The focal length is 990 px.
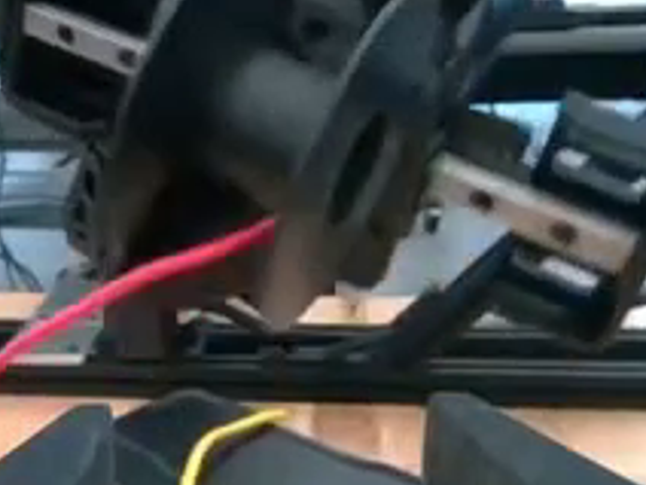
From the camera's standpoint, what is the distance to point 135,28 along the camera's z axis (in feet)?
0.883

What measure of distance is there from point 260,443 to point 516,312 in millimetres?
191

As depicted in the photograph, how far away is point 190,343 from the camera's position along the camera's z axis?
571mm

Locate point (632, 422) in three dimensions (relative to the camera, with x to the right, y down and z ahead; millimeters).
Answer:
(160, 95, 543)

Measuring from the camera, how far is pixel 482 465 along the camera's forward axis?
0.090 meters

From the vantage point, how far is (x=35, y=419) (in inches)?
20.55

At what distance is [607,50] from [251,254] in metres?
0.776

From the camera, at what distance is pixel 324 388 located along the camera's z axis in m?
0.551

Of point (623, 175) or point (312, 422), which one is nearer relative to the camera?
point (623, 175)

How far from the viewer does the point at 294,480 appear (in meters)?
0.392

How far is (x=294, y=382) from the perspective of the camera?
21.70 inches

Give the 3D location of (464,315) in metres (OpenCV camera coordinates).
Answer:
(0.073, 0.040, 0.544)

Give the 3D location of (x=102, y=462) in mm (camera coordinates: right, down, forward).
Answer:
(-21, 21, 91)

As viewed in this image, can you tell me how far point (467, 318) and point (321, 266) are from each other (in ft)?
1.079

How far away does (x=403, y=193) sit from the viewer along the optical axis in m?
0.235

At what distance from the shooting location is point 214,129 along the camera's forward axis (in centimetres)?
20.9

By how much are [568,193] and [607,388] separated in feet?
1.116

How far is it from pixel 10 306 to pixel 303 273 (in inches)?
20.20

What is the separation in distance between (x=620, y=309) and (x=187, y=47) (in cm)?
12.2
